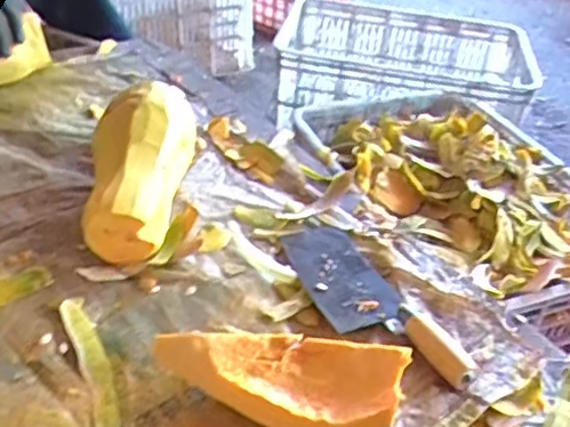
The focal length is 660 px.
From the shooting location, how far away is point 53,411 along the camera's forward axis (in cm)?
56.4

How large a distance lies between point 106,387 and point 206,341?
0.097 meters

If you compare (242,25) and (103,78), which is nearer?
(103,78)

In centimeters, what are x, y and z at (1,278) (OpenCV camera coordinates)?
(-28.7, 6.6, 68.3)

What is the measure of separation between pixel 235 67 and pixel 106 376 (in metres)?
1.246

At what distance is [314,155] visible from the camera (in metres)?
0.948

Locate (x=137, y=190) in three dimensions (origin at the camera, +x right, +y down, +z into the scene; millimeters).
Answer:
(-155, -25, 702)

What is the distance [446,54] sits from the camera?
4.959 feet

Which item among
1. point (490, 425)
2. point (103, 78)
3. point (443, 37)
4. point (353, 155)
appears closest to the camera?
point (490, 425)

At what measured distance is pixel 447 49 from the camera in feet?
4.889

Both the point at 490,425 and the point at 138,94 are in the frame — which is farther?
the point at 138,94

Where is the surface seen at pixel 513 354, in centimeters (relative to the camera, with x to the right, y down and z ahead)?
(23.0, 14.2, 64.8)

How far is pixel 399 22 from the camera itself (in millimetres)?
1419

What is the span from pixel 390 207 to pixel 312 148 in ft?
0.480

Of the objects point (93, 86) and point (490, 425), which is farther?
point (93, 86)

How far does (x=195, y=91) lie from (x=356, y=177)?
307mm

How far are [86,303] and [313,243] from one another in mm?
255

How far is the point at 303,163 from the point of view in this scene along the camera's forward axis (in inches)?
35.87

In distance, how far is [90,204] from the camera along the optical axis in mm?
687

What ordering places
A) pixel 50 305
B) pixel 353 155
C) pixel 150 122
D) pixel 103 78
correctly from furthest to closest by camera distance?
pixel 103 78 > pixel 353 155 > pixel 150 122 > pixel 50 305

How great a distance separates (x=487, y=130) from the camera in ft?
3.399

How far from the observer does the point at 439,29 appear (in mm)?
1398

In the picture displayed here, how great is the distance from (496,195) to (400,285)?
27.1cm
